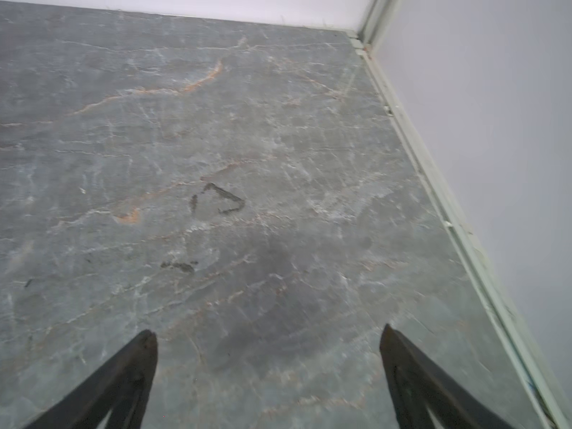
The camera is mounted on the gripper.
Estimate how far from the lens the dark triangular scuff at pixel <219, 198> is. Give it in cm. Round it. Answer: About 22cm from the camera.
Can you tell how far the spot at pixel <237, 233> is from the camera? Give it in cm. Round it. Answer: I'd estimate 21cm.
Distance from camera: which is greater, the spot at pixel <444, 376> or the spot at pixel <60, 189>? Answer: The spot at pixel <60, 189> is deeper.
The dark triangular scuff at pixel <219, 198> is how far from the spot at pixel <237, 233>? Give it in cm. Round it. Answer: My estimate is 4cm.
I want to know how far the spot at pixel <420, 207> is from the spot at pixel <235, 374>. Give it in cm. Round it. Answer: Close to 24cm.
